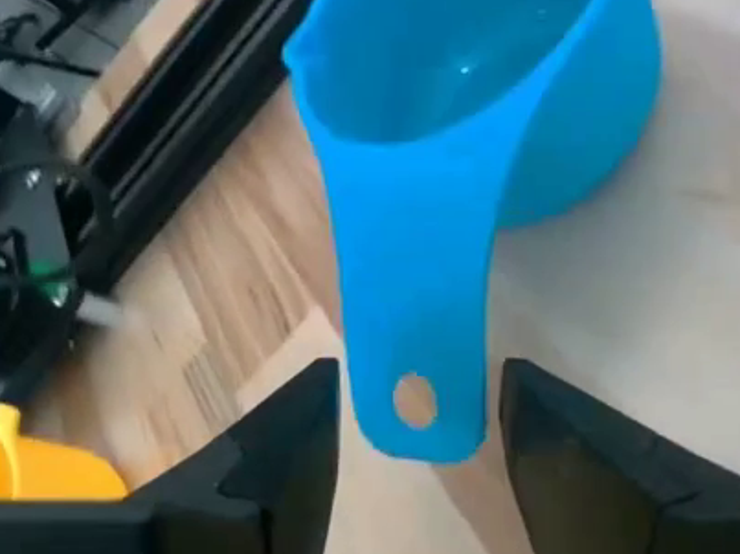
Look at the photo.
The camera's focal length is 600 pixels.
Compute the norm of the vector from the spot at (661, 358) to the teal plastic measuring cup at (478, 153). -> Around 6.4 cm
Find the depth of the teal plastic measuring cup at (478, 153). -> Around 11.0 cm
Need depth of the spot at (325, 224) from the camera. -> Around 21.1 cm
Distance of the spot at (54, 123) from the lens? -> Around 38.4 cm
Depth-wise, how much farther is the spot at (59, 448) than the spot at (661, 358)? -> Around 7.1 cm
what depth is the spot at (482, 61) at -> Around 18.2 cm
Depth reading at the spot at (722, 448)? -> Around 11.8 cm
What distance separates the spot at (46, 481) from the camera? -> Around 18.3 cm
